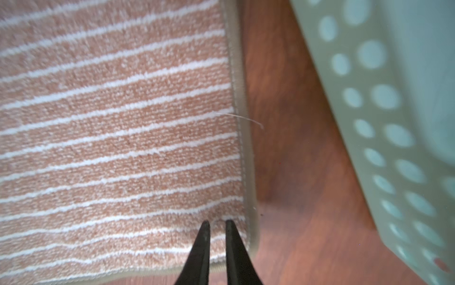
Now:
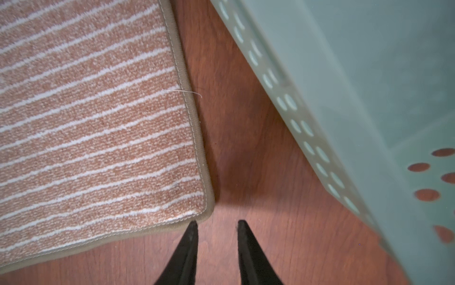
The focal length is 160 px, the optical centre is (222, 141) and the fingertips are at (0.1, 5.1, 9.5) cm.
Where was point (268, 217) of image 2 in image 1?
[310, 262]
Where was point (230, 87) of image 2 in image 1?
[294, 117]
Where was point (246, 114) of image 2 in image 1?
[308, 150]
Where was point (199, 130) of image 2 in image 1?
[251, 164]
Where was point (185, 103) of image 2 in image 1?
[238, 131]
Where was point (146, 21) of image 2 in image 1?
[200, 18]
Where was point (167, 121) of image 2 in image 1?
[213, 150]
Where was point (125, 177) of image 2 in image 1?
[152, 210]
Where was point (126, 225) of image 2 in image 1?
[149, 263]
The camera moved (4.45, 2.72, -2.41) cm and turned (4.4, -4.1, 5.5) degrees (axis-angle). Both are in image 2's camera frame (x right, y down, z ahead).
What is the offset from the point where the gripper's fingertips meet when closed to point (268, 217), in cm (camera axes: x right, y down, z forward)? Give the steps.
Same point in image 1: (310, 262)
Lens distortion: small
With the camera's turn undone = (310, 262) rotated by (-4.4, 4.1, -5.5) degrees = (345, 278)
Disparity in x = 345 - 268 = 77 px
Pixels from centre = 345 - 222 = 123 px
Depth = (focal length * move right - pixels from centre * move ahead) / disparity = (160 * 4.45 - 123 * (-2.41)) / 77 = (712 - (-296.43)) / 77 = 1008.43 / 77 = 13.1 cm
Right of the camera ≈ 3.8 cm
Down from the camera ≈ 5.9 cm
Offset = (right, down, depth) - fingertips = (3.8, 5.9, 13.1) - (0.1, 5.1, 9.5) = (3.7, 0.8, 3.6) cm
Between the fingers? no
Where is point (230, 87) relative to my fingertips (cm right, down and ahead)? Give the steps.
Same point in image 1: (294, 117)
Lens distortion: small
With the camera's turn undone = (294, 117) rotated by (-4.4, 4.1, -5.5) degrees = (305, 121)
Disparity in x = 305 - 230 = 75 px
Pixels from centre = 305 - 222 = 83 px
Depth = (focal length * move right - pixels from centre * move ahead) / disparity = (160 * 4.45 - 83 * (-2.41)) / 75 = (712 - (-200.03)) / 75 = 912.03 / 75 = 12.2 cm
Right of the camera ≈ 0.6 cm
Down from the camera ≈ -3.8 cm
Offset = (right, down, depth) - fingertips = (0.6, -3.8, 12.2) - (0.1, 5.1, 9.5) = (0.5, -8.9, 2.7) cm
Between the fingers? no
